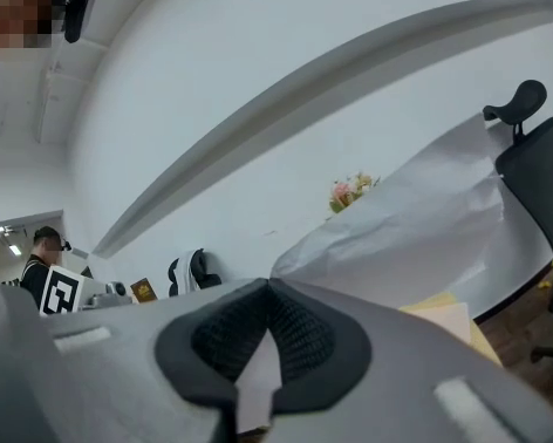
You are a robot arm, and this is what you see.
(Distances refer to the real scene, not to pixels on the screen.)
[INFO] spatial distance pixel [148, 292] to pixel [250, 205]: 139.6 centimetres
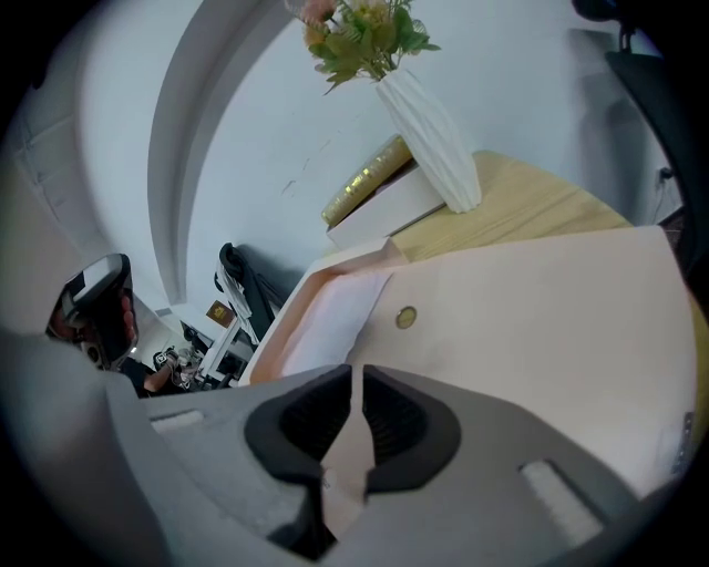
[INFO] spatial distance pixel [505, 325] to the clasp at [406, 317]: 10.3 centimetres
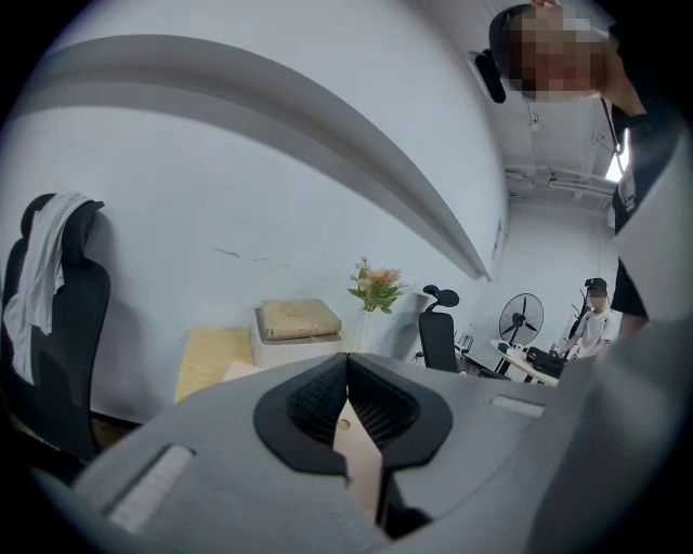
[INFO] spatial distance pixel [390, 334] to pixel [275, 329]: 86.7 centimetres
